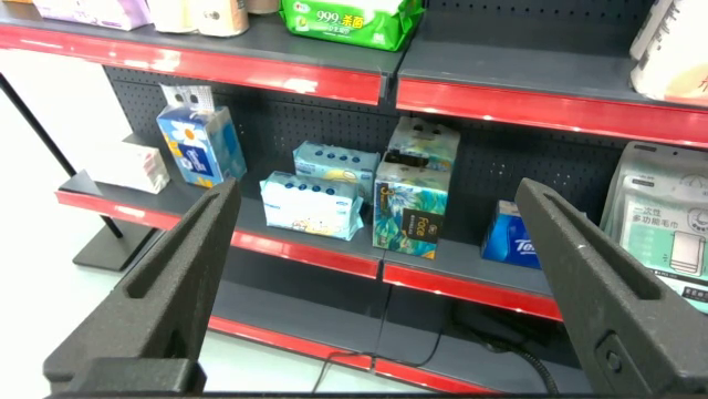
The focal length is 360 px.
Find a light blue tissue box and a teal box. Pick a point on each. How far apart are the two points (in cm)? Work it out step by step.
Light blue tissue box: pixel (311, 204), depth ≈ 72.8 cm
Teal box: pixel (197, 131), depth ≈ 76.4 cm
Offset in the image plane ≈ 29.0 cm
Depth offset = 76.4 − 72.8 = 3.6 cm
Straight-line distance = √(offset in the image plane² + depth offset²) = √(29.0² + 3.6²) = 29.2 cm
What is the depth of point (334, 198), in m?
0.718
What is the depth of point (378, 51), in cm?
52.6
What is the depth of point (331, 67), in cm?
48.3
